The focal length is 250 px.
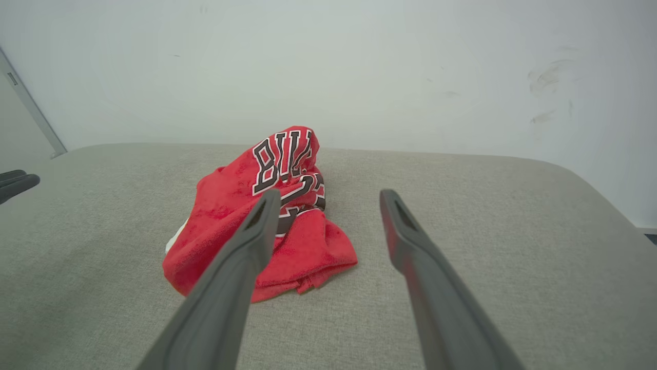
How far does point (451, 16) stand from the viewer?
1.533 ft

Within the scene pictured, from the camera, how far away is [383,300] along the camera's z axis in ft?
0.754

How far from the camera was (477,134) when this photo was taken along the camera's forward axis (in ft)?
1.907

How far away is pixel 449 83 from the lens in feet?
1.747

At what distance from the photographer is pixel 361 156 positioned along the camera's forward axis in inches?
18.07

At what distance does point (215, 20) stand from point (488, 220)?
64.5 cm

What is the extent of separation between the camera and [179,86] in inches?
25.25

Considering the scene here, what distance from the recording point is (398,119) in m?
0.596

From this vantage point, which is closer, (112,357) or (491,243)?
(112,357)

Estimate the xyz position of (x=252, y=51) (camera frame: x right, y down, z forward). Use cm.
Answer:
(-16.8, -29.8, 56.3)

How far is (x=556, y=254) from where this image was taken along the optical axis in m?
0.265

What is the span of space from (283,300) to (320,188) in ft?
0.406

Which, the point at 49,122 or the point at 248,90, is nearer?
the point at 248,90

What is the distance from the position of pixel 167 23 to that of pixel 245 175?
53.9 centimetres

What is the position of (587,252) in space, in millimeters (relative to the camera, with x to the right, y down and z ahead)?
(293, 79, 266)

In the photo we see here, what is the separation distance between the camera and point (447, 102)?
555 mm

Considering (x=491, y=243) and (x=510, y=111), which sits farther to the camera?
(x=510, y=111)

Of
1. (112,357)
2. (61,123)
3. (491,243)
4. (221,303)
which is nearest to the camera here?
(221,303)

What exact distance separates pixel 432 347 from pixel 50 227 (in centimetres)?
48.9

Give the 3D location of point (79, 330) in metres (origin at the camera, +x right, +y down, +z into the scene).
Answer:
(-0.234, 0.140, 0.222)

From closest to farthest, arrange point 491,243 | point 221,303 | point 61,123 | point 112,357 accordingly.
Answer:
point 221,303
point 112,357
point 491,243
point 61,123

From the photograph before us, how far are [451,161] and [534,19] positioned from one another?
1.040 feet

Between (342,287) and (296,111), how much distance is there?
484 mm
